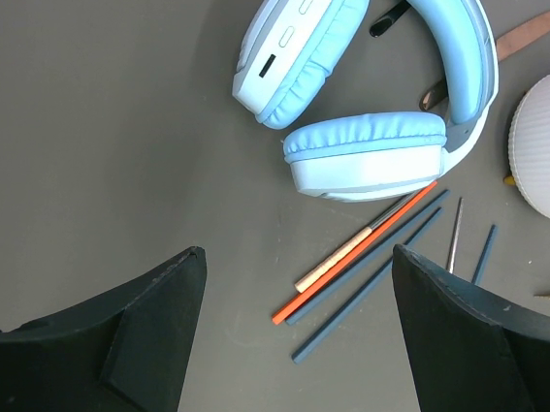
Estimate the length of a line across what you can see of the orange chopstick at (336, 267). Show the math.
Physical size ~ 18.7 cm
Edge pixels: (273, 322), (436, 183)
Size in pixels = sqrt((436 - 273)**2 + (322 - 183)**2) = 214 px
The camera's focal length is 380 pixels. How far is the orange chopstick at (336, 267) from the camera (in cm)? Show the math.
Distance = focal length * physical size / size in pixels = 380 * 18.7 / 214 = 33.2 cm
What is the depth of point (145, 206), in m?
0.279
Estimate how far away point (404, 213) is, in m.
0.337
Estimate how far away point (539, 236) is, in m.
0.380
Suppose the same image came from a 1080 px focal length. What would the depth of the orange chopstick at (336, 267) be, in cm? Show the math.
Distance = focal length * physical size / size in pixels = 1080 * 18.7 / 214 = 94.4 cm
